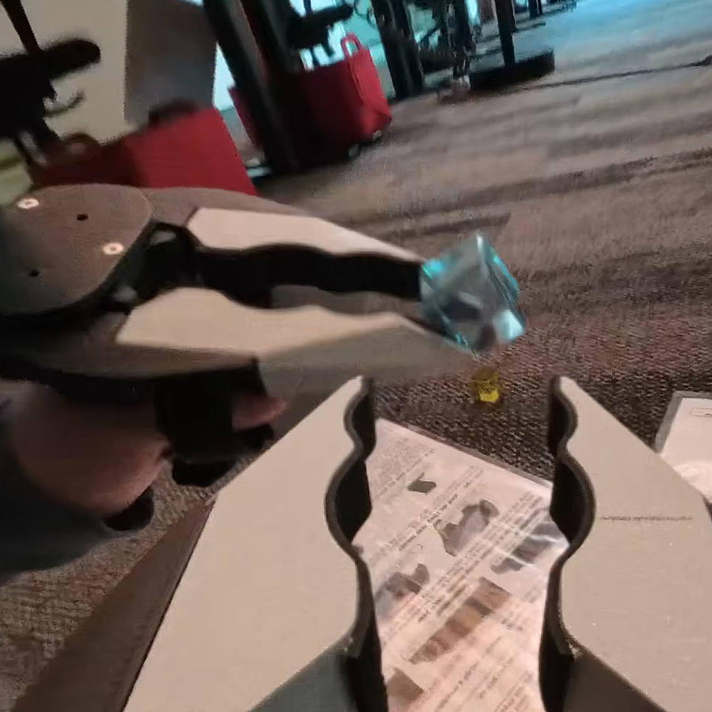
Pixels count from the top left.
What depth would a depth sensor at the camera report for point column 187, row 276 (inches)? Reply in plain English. The estimated depth of point column 187, row 276 from the camera is 8.9 inches.
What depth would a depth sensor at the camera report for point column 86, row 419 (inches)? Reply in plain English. The estimated depth of point column 86, row 419 from the camera is 8.5 inches.
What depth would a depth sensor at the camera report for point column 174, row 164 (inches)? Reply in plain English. The estimated depth of point column 174, row 164 from the camera is 62.6 inches.
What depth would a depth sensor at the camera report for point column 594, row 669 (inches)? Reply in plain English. The estimated depth of point column 594, row 669 from the camera is 2.4 inches.
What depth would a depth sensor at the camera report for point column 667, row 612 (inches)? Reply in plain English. The estimated depth of point column 667, row 612 from the camera is 2.6 inches.
